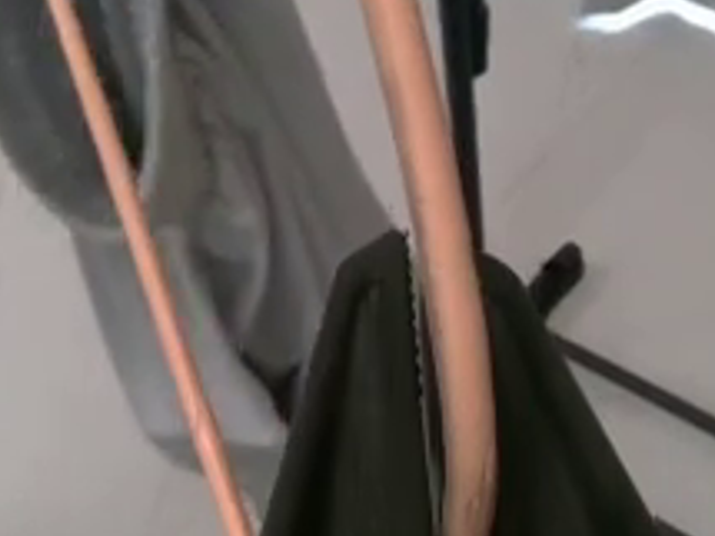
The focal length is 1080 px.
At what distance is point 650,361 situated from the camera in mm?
1257

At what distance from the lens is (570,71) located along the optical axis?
155.6 cm

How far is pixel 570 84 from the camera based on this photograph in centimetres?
154.3

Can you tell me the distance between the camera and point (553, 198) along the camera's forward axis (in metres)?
1.43

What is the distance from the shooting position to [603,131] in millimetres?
1483

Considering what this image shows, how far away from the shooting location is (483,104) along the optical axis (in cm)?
154.4

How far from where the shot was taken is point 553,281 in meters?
1.31
